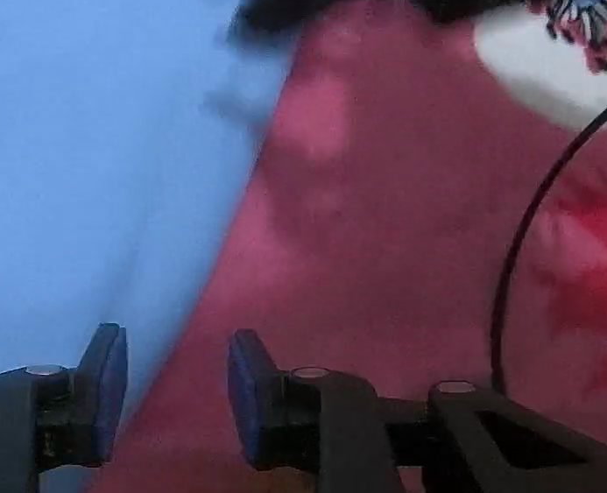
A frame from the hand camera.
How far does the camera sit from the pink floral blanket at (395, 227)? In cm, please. approximately 25.4 cm
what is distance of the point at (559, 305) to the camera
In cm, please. approximately 26.0 cm
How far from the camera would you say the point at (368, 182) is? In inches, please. approximately 10.2 in
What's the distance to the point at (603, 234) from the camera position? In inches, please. approximately 11.2 in
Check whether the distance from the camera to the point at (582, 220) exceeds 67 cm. nope
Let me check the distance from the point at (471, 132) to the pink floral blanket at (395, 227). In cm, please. approximately 6.6 cm
